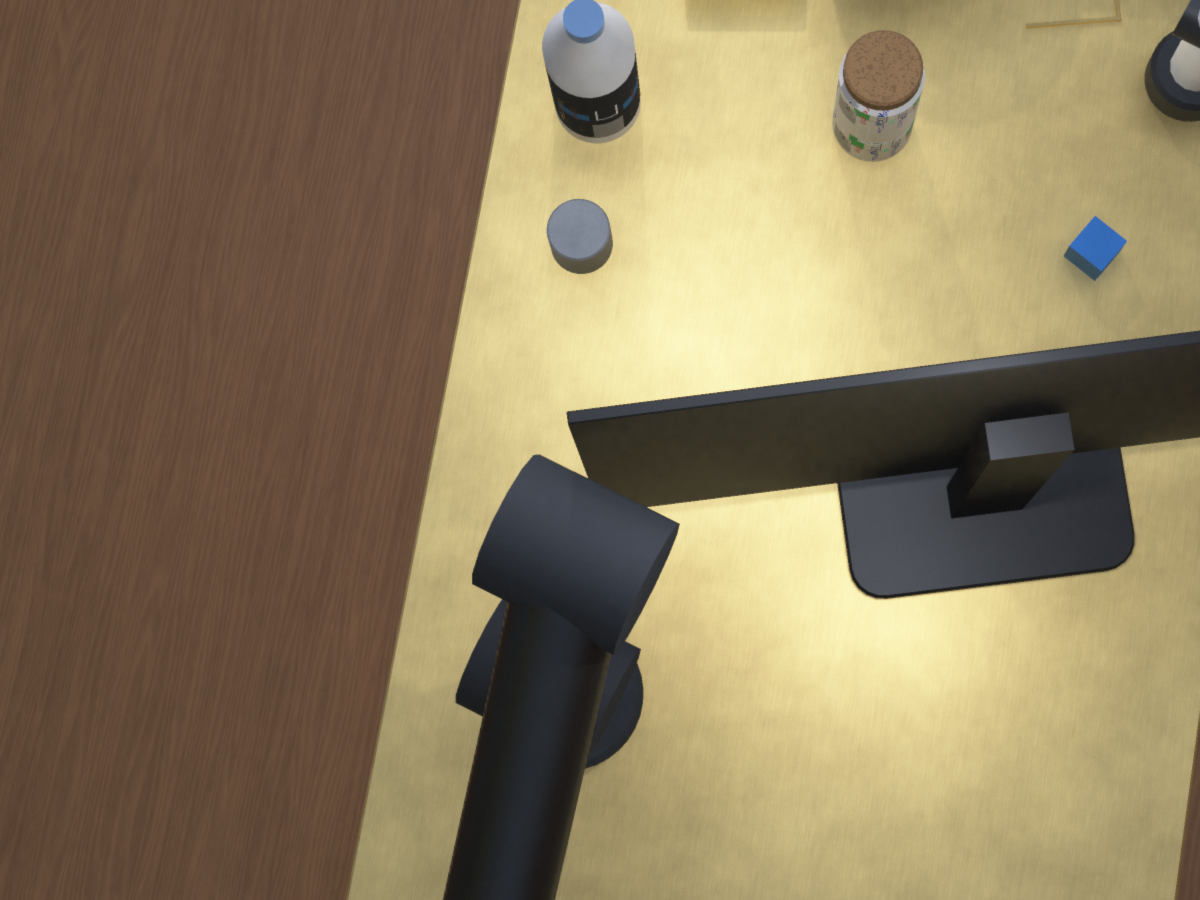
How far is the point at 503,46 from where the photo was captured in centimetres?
279.4

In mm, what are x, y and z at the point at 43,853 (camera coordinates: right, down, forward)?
(-647, 469, 2656)

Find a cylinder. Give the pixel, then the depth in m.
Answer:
(580, 236), 1.782 m

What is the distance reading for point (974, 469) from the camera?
5.204 ft

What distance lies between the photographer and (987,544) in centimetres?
175.9

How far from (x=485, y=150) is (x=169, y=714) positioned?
0.772m

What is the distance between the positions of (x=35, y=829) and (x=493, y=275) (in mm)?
1167

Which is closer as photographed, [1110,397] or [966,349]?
[1110,397]

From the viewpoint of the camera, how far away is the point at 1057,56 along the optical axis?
6.014 feet

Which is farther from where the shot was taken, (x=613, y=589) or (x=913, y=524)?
(x=913, y=524)

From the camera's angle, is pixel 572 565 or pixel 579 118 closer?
pixel 572 565

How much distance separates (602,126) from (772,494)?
0.319 m

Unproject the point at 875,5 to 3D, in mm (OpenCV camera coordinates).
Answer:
(223, -359, 1849)

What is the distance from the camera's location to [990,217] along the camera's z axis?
1.813 m

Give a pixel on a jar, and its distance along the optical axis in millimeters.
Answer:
(877, 95), 1691 millimeters

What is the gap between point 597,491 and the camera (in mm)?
1393

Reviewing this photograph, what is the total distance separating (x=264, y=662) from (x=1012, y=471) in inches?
52.35

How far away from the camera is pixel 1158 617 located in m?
1.752

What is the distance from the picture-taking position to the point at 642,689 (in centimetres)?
174.0
